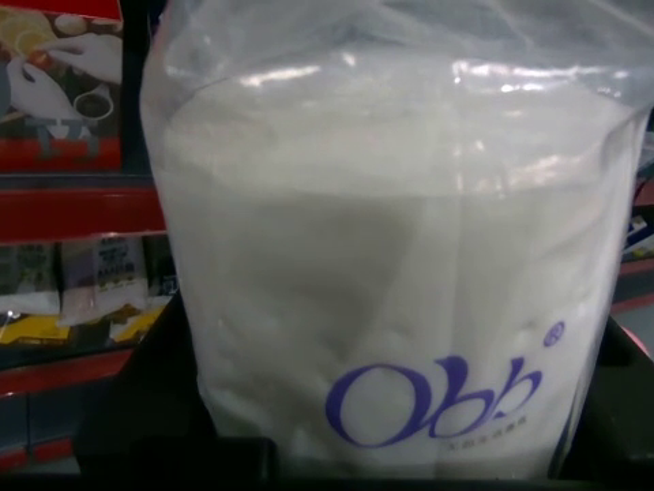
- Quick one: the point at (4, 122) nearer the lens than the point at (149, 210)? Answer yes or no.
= Yes.
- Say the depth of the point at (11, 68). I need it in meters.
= 0.23
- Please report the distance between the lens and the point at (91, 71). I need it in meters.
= 0.25
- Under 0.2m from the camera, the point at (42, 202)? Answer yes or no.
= No.
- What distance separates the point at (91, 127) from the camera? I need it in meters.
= 0.28
